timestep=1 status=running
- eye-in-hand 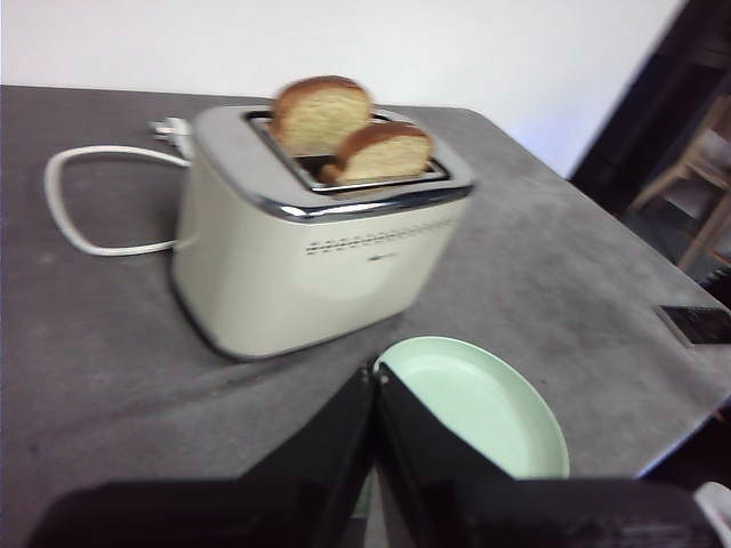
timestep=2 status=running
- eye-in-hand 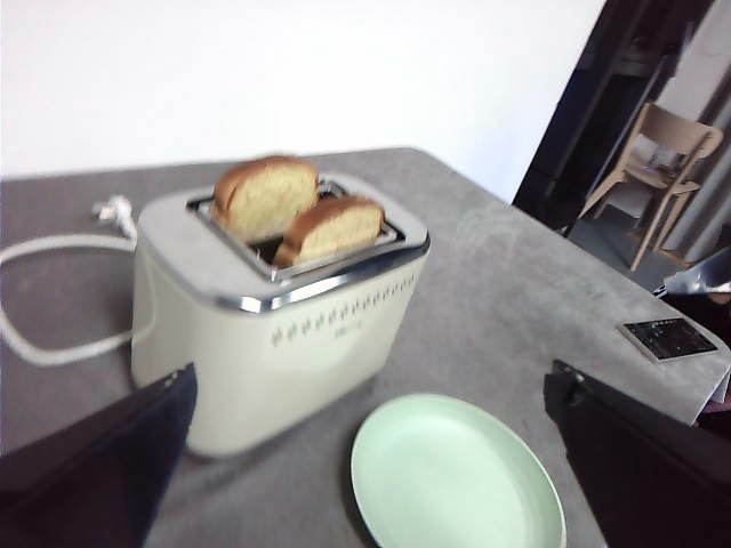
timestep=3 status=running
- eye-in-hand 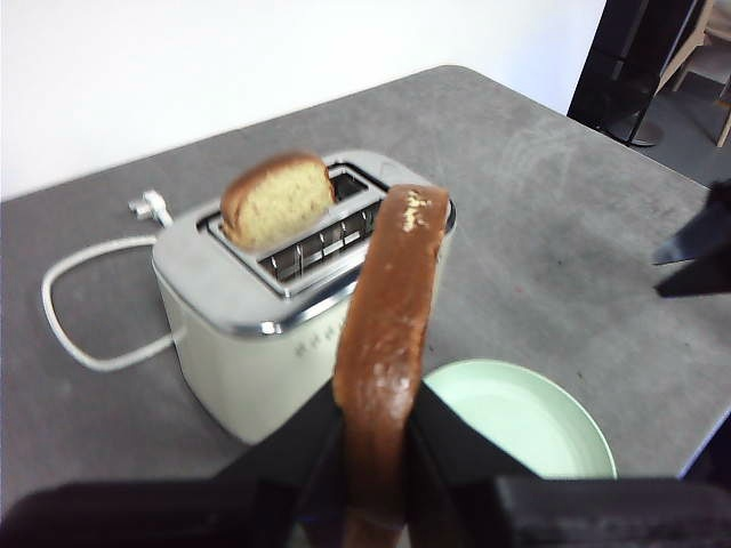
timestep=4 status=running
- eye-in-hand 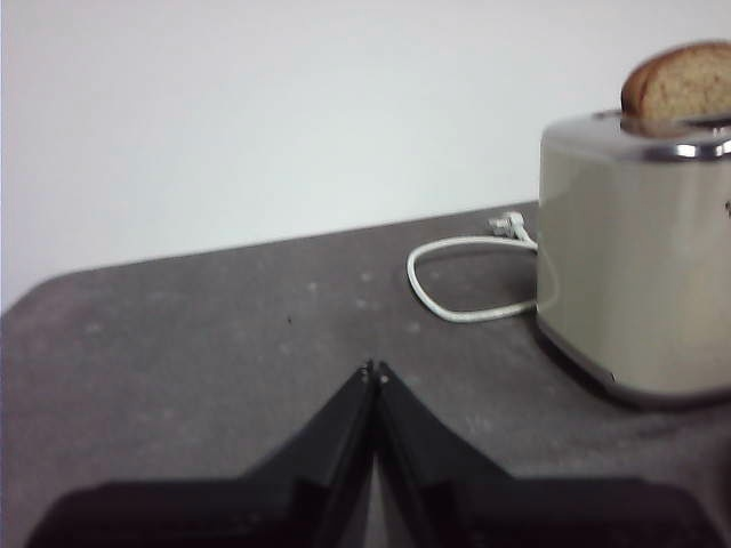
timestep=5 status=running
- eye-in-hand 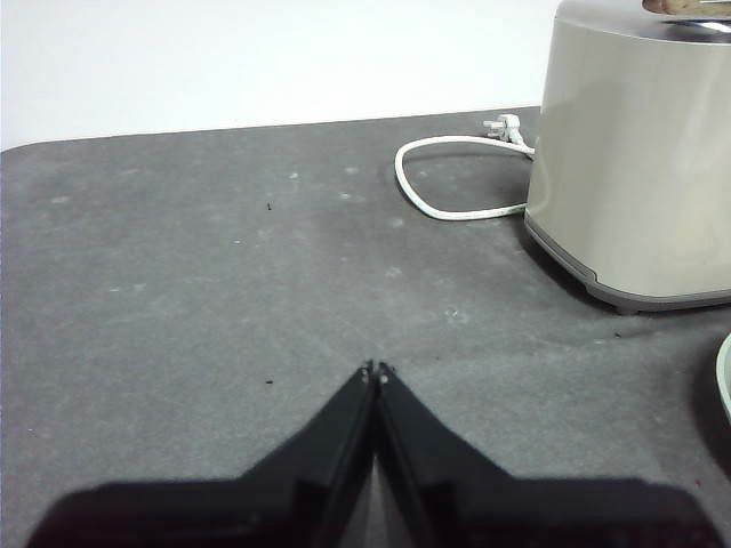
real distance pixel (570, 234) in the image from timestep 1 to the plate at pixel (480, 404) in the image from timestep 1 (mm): 483
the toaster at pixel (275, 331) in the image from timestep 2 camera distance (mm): 377
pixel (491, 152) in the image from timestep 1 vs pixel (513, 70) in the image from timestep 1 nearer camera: pixel (491, 152) in the image from timestep 1
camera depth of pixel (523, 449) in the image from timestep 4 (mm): 333
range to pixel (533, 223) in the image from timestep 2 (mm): 1070
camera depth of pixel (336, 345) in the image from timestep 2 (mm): 451
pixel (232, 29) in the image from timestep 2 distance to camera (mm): 798
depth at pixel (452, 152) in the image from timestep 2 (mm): 1453
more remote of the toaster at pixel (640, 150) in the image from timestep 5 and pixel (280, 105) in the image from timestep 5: pixel (280, 105) in the image from timestep 5
